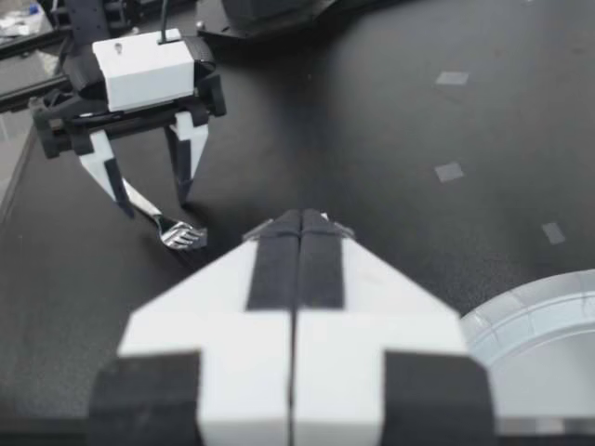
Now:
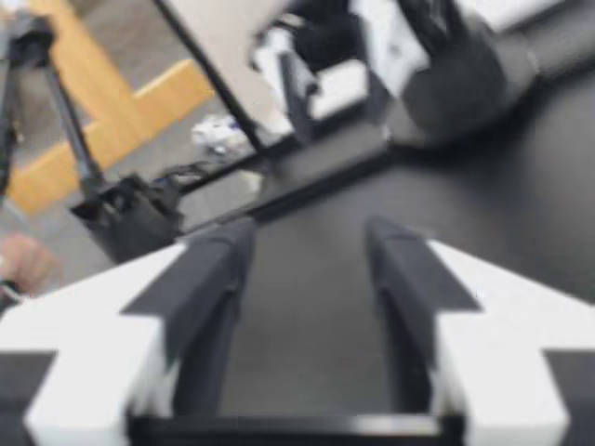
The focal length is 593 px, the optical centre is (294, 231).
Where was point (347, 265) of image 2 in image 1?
[143, 160]
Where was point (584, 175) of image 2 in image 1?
[383, 107]
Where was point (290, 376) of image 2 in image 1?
[60, 261]
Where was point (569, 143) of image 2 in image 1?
[376, 78]
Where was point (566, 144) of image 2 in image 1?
[373, 78]
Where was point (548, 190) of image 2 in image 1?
[350, 115]
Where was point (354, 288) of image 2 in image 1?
[146, 182]
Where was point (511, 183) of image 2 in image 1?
[318, 105]
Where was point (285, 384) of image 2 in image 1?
[53, 268]
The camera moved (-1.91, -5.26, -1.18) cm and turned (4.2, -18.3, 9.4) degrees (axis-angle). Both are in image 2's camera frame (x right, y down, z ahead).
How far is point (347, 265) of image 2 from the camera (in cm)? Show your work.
In image 1: (143, 160)
Lens distortion: small
Without the rotation = (143, 160) rotated by (-4.2, 18.3, -9.4) degrees = (329, 215)
Disparity in y = 215 - 265 = -50 px
Pixels from centre = 215 - 231 = -16 px
Depth = (focal length * move down - pixels from centre * move ahead) / disparity = (593 * (-5.26) - (-16) * (-1.18)) / (-50) = (-3119.18 - 18.88) / (-50) = -3138.06 / (-50) = 62.8 cm
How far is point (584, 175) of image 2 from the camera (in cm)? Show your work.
In image 1: (383, 107)
Lens distortion: small
Without the rotation = (383, 107) rotated by (-4.2, 18.3, -9.4) degrees = (569, 111)
Disparity in y = 111 - 175 = -64 px
Pixels from centre = 111 - 231 = -120 px
Depth = (focal length * move down - pixels from centre * move ahead) / disparity = (593 * (-5.26) - (-120) * (-1.18)) / (-64) = (-3119.18 - 141.6) / (-64) = -3260.78 / (-64) = 50.9 cm
